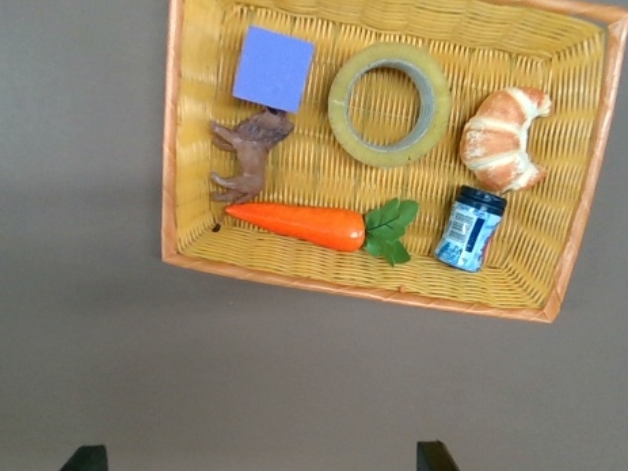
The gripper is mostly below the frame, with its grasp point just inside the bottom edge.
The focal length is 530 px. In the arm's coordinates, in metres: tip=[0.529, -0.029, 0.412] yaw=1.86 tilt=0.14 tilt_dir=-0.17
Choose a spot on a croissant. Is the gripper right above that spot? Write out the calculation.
Croissant: at (493, 149)
Where the gripper would land: (307, 229)
Error right in the picture ≈ 0.174 m
Error up in the picture ≈ 0.079 m
Picture right, in the arm's axes = (cos(yaw), sin(yaw)) = (cos(1.86), sin(1.86)) = (-0.285, 0.958)
Picture up, in the arm's axes = (-sin(yaw), cos(yaw)) = (-0.958, -0.285)
Move = error right × picture right + error up × picture up = 0.174 × (-0.285, 0.958) + 0.079 × (-0.958, -0.285) = (-0.125, 0.144) m
New position = tip + move = (0.529, -0.029) + (-0.125, 0.144) = (0.404, 0.115) m
Distance to move = √((-0.125)² + 0.144²) = 0.191 m
Lined up (within 0.02 m)? 0.191 ≥ 0.02, so no
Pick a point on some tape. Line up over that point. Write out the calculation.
Tape: at (411, 60)
Where the gripper would land: (307, 229)
Error right in the picture ≈ 0.095 m
Error up in the picture ≈ 0.157 m
Picture right, in the arm's axes = (cos(yaw), sin(yaw)) = (cos(1.86), sin(1.86)) = (-0.285, 0.958)
Picture up, in the arm's axes = (-sin(yaw), cos(yaw)) = (-0.958, -0.285)
Move = error right × picture right + error up × picture up = 0.095 × (-0.285, 0.958) + 0.157 × (-0.958, -0.285) = (-0.177, 0.046) m
New position = tip + move = (0.529, -0.029) + (-0.177, 0.046) = (0.352, 0.017) m
Distance to move = √((-0.177)² + 0.046²) = 0.183 m
Lined up already (within 0.02 m)? 0.183 ≥ 0.02, so no
